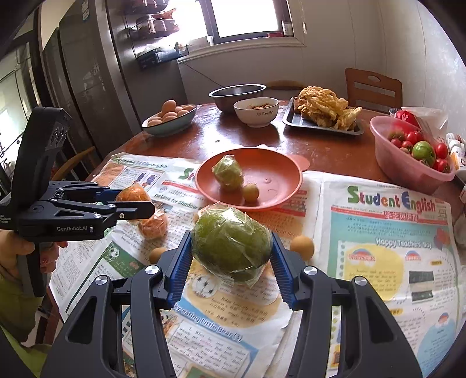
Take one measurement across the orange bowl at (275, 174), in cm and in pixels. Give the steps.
Actual size: about 15.3 cm
Edges: (195, 179), (302, 179)
Apparent size = 302 - 195 = 107 px
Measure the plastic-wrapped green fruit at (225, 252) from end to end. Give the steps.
Actual size: about 3.8 cm
Edges: (213, 273), (249, 216)
Apparent size = sqrt((249 - 213)^2 + (273 - 216)^2) = 67 px
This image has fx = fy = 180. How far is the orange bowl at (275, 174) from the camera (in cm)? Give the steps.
Distance = focal length * actual size / apparent size = 180 * 15.3 / 107 = 25.7 cm
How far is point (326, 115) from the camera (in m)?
0.358
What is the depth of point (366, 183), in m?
0.213
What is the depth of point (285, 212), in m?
0.219
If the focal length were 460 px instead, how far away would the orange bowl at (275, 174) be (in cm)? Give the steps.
Distance = focal length * actual size / apparent size = 460 * 15.3 / 107 = 65.8 cm
